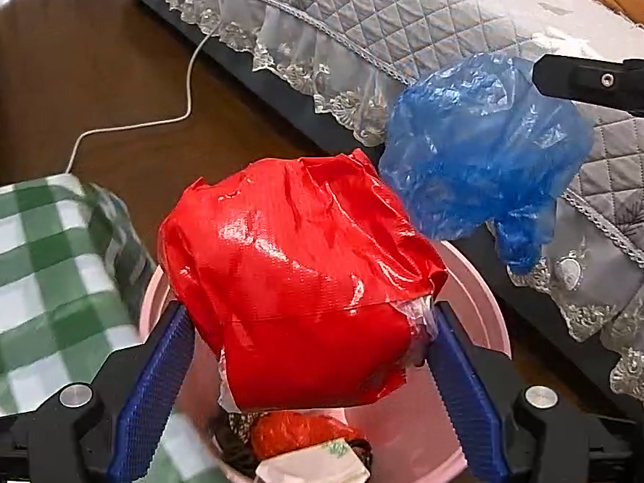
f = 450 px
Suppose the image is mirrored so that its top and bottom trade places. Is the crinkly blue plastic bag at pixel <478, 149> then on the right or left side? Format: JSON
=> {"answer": "right"}
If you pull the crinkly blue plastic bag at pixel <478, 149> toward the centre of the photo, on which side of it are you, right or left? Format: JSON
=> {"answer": "left"}
